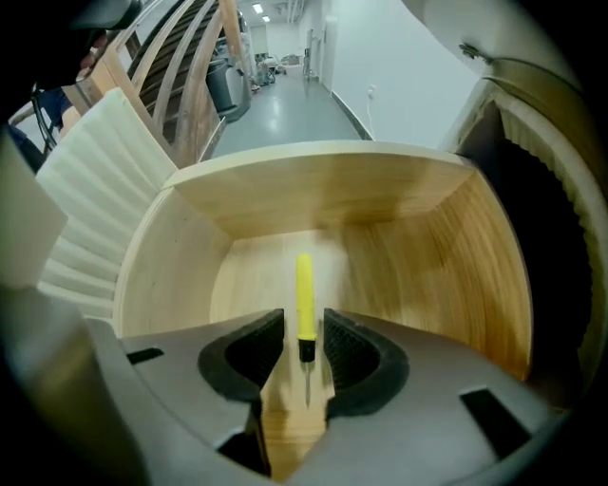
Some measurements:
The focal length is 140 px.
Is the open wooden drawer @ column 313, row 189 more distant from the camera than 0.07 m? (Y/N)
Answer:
Y.
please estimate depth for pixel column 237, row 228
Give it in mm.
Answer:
140 mm.
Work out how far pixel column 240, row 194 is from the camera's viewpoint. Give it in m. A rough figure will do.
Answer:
0.10 m.
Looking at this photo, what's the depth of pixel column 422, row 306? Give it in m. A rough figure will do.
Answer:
0.12 m.
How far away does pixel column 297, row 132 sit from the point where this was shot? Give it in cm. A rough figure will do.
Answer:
106 cm.
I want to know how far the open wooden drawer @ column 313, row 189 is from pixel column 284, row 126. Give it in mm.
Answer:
1428 mm.
